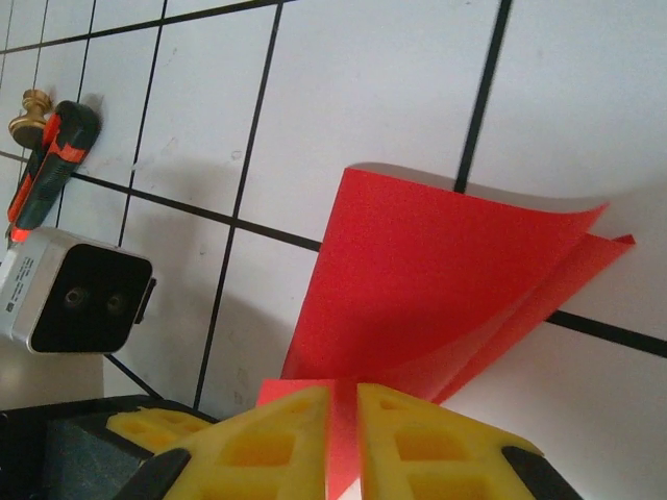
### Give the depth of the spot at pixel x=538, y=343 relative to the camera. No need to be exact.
around 11 cm

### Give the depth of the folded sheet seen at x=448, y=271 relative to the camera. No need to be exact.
around 12 cm

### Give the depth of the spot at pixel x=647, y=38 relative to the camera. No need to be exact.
around 10 cm

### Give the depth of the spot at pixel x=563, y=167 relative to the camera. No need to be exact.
around 11 cm

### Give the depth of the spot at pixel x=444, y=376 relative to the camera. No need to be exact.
around 12 cm

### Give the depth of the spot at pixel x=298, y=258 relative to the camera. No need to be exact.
around 16 cm

